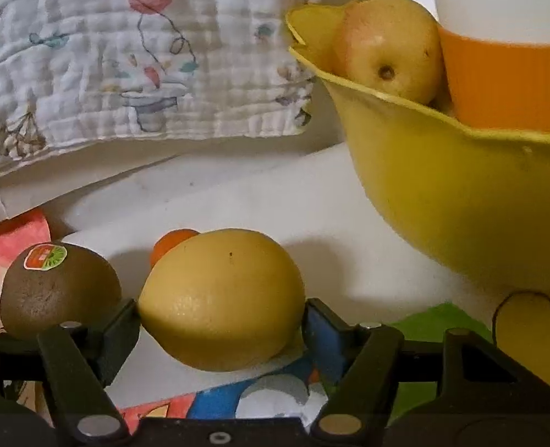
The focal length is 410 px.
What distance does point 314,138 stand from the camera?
10.65 inches

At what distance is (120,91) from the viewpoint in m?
0.193

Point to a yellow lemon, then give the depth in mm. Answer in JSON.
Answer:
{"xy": [221, 297], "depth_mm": 117}

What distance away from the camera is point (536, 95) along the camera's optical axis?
0.398 ft

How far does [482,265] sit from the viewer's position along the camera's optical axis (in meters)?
0.145

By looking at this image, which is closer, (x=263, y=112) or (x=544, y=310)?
(x=544, y=310)

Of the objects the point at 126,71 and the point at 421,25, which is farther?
the point at 126,71

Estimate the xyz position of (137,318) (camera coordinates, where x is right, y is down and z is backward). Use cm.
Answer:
(-4.5, 3.2, -12.9)

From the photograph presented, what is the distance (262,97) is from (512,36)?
141 mm

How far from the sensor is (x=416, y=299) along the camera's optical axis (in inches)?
6.89

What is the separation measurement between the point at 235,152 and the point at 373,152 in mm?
128

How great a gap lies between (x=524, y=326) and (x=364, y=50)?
13.7 centimetres

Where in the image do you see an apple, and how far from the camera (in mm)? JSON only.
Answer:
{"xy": [386, 49], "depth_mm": 158}

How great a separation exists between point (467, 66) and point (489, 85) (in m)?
0.012

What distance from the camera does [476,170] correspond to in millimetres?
108

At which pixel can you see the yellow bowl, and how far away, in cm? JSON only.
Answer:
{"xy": [491, 203], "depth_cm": 11.6}

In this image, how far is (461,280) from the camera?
17.7cm

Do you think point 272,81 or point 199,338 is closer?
point 199,338

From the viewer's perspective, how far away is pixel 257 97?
0.221m

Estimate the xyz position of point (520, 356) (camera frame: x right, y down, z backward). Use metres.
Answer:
(0.102, 0.054, -0.140)
